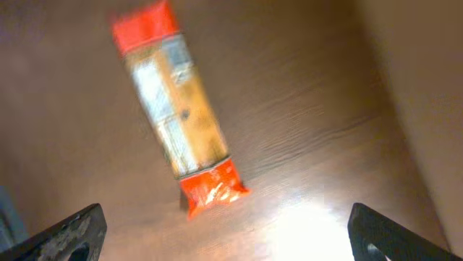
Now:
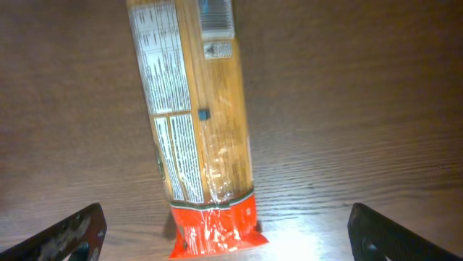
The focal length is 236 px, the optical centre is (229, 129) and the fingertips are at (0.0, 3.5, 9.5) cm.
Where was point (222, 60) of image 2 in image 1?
[188, 80]
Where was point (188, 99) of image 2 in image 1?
[173, 108]
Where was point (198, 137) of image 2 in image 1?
[184, 129]
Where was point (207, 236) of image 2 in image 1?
[206, 190]
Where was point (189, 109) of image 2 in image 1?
[175, 115]
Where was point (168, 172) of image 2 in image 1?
[172, 158]
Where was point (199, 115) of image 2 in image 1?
[181, 116]
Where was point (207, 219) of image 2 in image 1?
[202, 179]
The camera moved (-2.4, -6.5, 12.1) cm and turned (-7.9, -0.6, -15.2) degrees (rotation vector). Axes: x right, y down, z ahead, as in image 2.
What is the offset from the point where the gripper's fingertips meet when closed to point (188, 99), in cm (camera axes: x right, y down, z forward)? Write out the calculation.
In image 1: (173, 108)
Lens distortion: small
Without the rotation = (173, 108) rotated by (7.9, 0.6, 15.2) degrees = (186, 61)
Disparity in y = 61 - 99 = -38 px
Pixels from centre = 61 - 129 = -68 px
Depth = (focal length * move down - pixels from centre * move ahead) / disparity = (236 * (-6.5) - (-68) * 12.1) / (-38) = (-1534 - (-822.8)) / (-38) = -711.2 / (-38) = 18.7 cm
Right of the camera = (x - centre x) * depth / focal length = (188 - 229) * 18.7 / 236 = -3.2 cm
Down from the camera = (y - centre y) * depth / focal length = (99 - 129) * 18.7 / 236 = -2.4 cm
From the fingertips = (right, down, depth) - fingertips = (-3.2, -2.4, 18.7) - (0.0, 3.5, 9.5) = (-3.2, -5.9, 9.2) cm
If I closed now, would that point be between the fingertips? no
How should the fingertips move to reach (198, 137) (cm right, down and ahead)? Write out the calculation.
In image 1: (184, 129)
Lens distortion: small
Without the rotation = (184, 129) rotated by (7.9, 0.6, 15.2) degrees = (192, 85)
Disparity in y = 85 - 137 = -52 px
Pixels from centre = 85 - 129 = -44 px
Depth = (focal length * move down - pixels from centre * move ahead) / disparity = (236 * (-6.5) - (-44) * 12.1) / (-52) = (-1534 - (-532.4)) / (-52) = -1001.6 / (-52) = 19.3 cm
Right of the camera = (x - centre x) * depth / focal length = (198 - 229) * 19.3 / 236 = -2.5 cm
Down from the camera = (y - centre y) * depth / focal length = (137 - 129) * 19.3 / 236 = 0.7 cm
From the fingertips = (right, down, depth) - fingertips = (-2.5, 0.7, 19.3) - (0.0, 3.5, 9.5) = (-2.5, -2.8, 9.8) cm
If I closed now, would that point be between the fingertips? no
